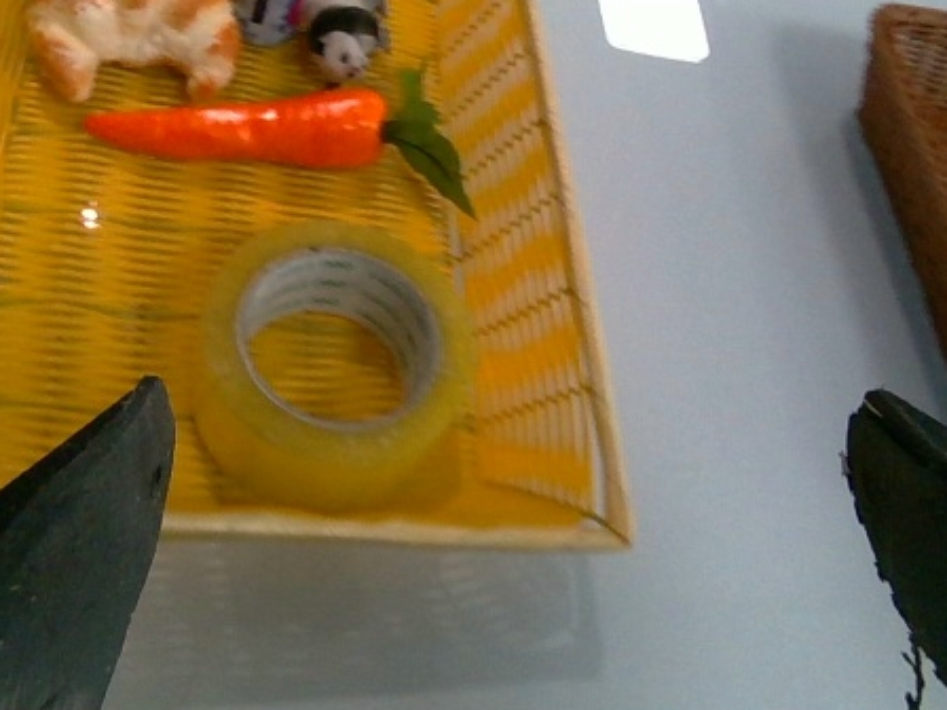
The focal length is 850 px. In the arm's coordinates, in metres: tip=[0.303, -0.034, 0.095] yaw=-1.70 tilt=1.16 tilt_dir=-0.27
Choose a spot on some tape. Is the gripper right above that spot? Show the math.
Tape: at (332, 362)
Spot straight below the gripper: (207, 693)
Error right in the picture: about 0.034 m
Error up in the picture: about 0.135 m
Picture right, in the arm's axes = (cos(yaw), sin(yaw)) = (cos(-1.70), sin(-1.70)) = (-0.129, -0.992)
Picture up, in the arm's axes = (-sin(yaw), cos(yaw)) = (0.992, -0.129)
Move = error right * picture right + error up * picture up = 0.034 * (-0.129, -0.992) + 0.135 * (0.992, -0.129) = (0.130, -0.051) m
Goal = tip + move = (0.303, -0.034) + (0.130, -0.051) = (0.433, -0.085) m
Length of the move = sqrt(0.130^2 + (-0.051)^2) = 0.140 m
Lined up (within 0.02 m)? 0.140 >= 0.02, so no
